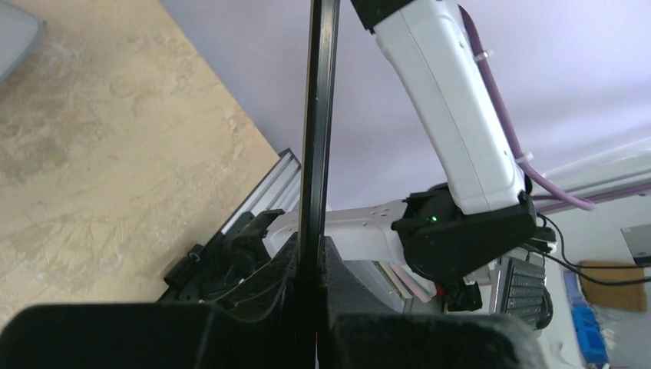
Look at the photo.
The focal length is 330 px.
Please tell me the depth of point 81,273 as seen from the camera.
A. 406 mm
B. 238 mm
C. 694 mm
A
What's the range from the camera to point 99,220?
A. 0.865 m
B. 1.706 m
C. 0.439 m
C
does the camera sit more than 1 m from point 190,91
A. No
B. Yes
A
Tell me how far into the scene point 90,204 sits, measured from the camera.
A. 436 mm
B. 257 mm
A
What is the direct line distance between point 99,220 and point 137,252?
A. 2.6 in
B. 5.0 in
A
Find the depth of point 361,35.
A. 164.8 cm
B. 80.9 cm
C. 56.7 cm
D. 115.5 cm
C
